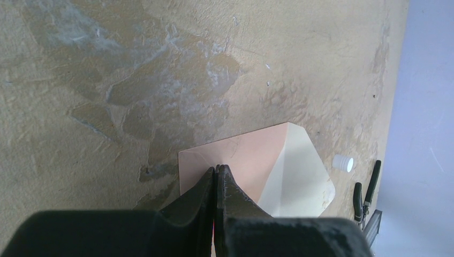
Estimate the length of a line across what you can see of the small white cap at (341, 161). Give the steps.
True span ≈ 2.5 cm
Edges: (333, 159), (352, 165)
Apparent span = sqrt((352 - 333)^2 + (165 - 159)^2) = 20 px
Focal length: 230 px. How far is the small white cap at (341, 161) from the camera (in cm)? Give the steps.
Depth = focal length * true span / apparent span = 230 * 2.5 / 20 = 28.8 cm
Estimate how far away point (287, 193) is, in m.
0.235
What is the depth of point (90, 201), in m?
0.102
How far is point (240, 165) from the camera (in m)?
0.172
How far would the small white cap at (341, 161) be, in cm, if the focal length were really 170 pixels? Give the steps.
Depth = focal length * true span / apparent span = 170 * 2.5 / 20 = 21.2 cm
